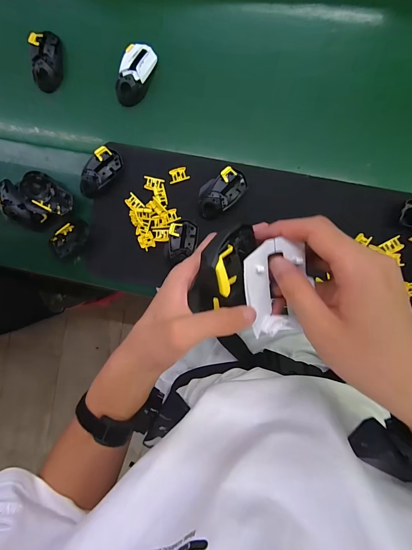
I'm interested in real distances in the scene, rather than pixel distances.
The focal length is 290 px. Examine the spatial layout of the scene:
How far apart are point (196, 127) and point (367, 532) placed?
0.755 metres

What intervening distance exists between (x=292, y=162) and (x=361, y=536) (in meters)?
0.633

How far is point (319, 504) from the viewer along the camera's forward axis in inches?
7.79

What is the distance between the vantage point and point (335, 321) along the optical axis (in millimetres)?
200

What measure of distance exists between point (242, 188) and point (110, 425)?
510 millimetres

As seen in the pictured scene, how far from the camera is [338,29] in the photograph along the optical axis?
24.08 inches

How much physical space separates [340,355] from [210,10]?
778mm

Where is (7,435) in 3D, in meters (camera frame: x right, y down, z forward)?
(-1.203, 0.967, 1.653)

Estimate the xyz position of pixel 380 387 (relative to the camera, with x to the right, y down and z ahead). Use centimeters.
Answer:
(11.1, 7.2, 19.5)

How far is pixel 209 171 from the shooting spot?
63.2 cm

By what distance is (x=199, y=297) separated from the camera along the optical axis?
228mm

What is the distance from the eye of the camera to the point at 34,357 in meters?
1.560

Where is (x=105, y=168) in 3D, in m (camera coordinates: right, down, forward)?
(-0.222, -0.235, 0.624)

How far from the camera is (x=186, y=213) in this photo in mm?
647

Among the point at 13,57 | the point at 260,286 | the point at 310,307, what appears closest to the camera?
the point at 310,307

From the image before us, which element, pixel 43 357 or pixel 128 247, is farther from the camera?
pixel 43 357

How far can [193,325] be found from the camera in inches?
8.28

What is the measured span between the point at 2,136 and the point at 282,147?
66.8 centimetres

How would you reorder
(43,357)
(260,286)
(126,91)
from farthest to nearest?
(43,357) > (126,91) > (260,286)

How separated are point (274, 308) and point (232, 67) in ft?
2.181

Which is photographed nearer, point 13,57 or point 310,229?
point 310,229

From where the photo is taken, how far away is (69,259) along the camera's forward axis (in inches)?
26.63

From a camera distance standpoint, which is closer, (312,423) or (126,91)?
(312,423)
